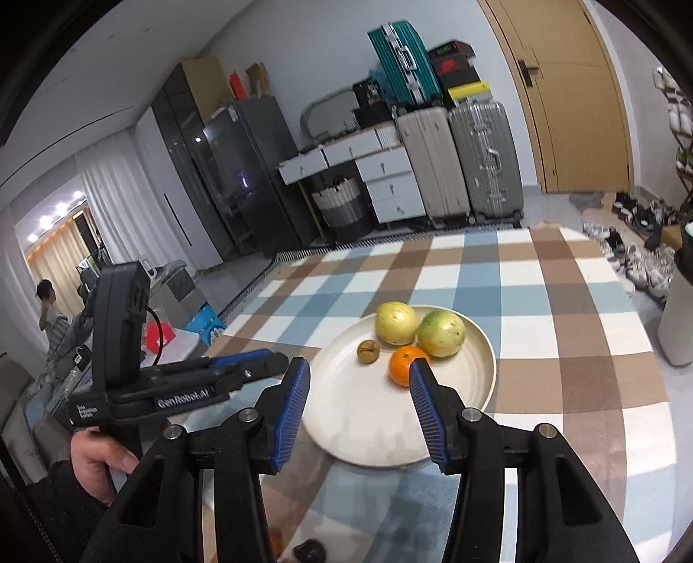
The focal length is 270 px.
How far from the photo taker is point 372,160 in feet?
5.152

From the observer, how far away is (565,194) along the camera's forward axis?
1.498m

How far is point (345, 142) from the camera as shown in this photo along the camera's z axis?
1.558 metres

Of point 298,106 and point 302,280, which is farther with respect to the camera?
point 298,106

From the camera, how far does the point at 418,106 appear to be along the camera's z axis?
1.279 meters

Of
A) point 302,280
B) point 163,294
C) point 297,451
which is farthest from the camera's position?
point 163,294

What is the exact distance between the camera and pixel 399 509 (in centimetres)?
15.8

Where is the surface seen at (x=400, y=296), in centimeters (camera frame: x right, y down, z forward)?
(6.2, -0.6, 39.9)

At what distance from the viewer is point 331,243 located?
2.151 meters

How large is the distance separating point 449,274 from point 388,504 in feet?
1.088

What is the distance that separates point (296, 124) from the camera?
2.028m

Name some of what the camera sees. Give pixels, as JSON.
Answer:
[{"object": "orange", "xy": [405, 365]}]

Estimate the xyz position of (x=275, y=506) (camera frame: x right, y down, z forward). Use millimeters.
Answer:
(-78, 193, 184)

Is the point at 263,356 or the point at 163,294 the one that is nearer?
the point at 263,356

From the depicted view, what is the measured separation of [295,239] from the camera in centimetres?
225.0

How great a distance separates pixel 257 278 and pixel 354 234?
0.942 metres

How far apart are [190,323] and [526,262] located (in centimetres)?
141.2

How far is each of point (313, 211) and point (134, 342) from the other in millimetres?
2149
